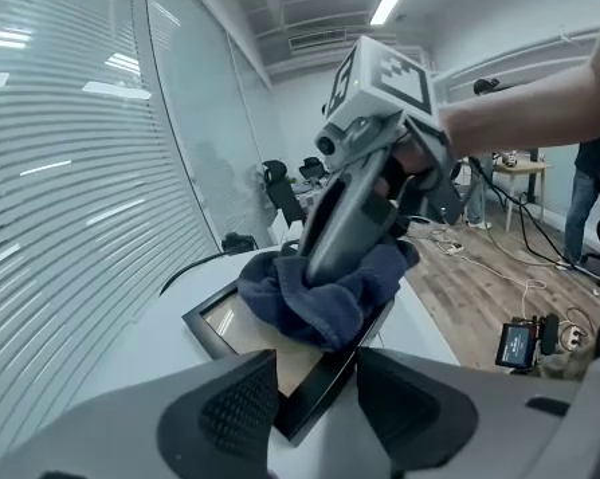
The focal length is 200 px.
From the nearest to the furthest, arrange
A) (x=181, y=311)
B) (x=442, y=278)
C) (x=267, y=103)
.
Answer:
(x=181, y=311), (x=442, y=278), (x=267, y=103)

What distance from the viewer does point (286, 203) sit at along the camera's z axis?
1658 millimetres

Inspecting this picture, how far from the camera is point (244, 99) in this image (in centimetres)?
151.2

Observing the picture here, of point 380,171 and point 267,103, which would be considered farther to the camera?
point 267,103

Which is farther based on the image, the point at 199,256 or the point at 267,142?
the point at 267,142

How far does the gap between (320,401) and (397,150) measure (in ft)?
0.53

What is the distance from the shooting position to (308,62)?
2.68 m

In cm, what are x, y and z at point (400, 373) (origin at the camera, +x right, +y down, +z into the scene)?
(3.6, 4.8, 5.9)

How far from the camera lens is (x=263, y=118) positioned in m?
2.13

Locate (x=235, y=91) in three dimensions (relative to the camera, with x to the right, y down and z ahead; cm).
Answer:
(-50.5, -112.7, 132.2)

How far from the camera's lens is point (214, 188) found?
0.82 metres

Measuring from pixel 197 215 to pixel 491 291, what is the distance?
1876mm

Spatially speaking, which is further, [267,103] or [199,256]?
[267,103]

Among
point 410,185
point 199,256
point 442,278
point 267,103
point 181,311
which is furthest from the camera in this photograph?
point 267,103

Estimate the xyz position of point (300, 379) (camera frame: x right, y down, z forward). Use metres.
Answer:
(-0.001, 0.078, 0.099)

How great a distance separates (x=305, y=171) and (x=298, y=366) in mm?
3438

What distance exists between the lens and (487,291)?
1105 mm

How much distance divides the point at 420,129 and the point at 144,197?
2.001ft

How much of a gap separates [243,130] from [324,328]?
1.60m

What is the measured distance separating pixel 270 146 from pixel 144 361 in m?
2.35

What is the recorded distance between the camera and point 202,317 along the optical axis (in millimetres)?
171

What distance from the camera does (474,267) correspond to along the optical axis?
1.38 metres

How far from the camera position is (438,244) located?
1852 millimetres
